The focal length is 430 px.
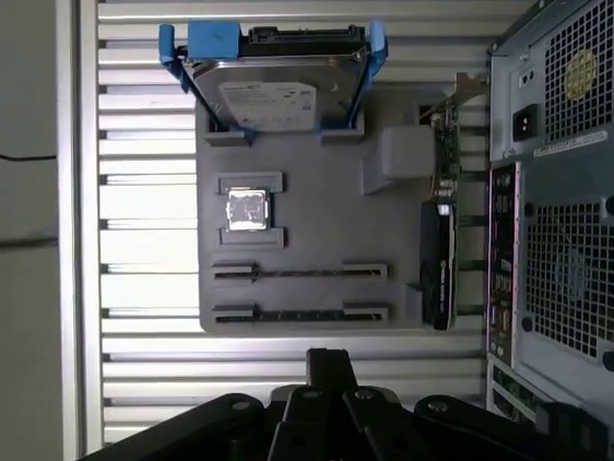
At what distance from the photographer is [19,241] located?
3.802 feet

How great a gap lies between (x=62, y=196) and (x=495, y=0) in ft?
1.366

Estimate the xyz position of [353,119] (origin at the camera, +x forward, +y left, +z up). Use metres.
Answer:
(0.336, -0.036, 0.086)

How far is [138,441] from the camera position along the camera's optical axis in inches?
3.53

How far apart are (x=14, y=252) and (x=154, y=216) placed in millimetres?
1034

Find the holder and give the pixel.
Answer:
(308, 214)

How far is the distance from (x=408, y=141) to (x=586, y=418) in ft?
0.596

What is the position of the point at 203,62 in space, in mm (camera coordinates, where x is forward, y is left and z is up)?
(227, 55, 89)

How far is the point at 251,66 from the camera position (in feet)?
0.742

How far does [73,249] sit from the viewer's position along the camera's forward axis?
1.226 ft

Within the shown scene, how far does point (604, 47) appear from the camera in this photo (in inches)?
9.99

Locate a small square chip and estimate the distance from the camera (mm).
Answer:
(248,209), 358 mm

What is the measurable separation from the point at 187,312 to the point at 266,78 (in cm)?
22.4

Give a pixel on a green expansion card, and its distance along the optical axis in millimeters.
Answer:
[441,237], 299 millimeters

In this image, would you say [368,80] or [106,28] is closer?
[368,80]

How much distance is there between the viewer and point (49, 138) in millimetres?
1156

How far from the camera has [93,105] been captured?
0.374 metres

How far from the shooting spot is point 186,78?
0.803 ft

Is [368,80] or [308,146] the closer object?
[368,80]

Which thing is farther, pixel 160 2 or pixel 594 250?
pixel 160 2
